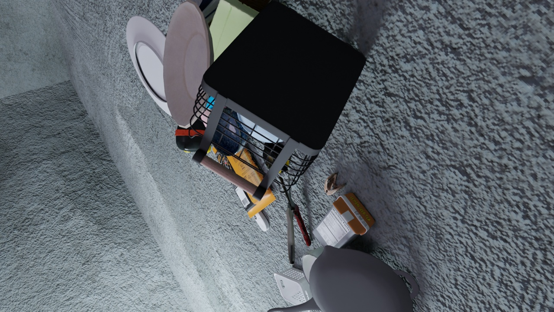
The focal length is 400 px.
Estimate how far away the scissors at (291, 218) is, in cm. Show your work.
Opposite edges: (282, 178), (292, 264)
True span parallel to the image plane ≈ 18.0 cm
Span in pixels = sqrt((292 - 282)^2 + (264 - 178)^2) = 87 px
Depth = focal length * true span / span in pixels = 400 * 18.0 / 87 = 82.8 cm
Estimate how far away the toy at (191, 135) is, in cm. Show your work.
Opposite edges: (194, 121), (194, 151)
True span parallel to the image plane ≈ 8.6 cm
Span in pixels = 151 - 121 = 30 px
Depth = focal length * true span / span in pixels = 400 * 8.6 / 30 = 114.7 cm
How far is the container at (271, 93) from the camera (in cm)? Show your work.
Opposite edges: (317, 25), (224, 178)
True span parallel to the image plane ≈ 25.1 cm
Span in pixels = sqrt((317 - 224)^2 + (178 - 25)^2) = 179 px
Depth = focal length * true span / span in pixels = 400 * 25.1 / 179 = 56.1 cm
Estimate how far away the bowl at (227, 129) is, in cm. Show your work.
Opposite edges: (236, 112), (221, 153)
True span parallel to the image plane ≈ 10.4 cm
Span in pixels = sqrt((236 - 221)^2 + (153 - 112)^2) = 44 px
Depth = focal length * true span / span in pixels = 400 * 10.4 / 44 = 94.5 cm
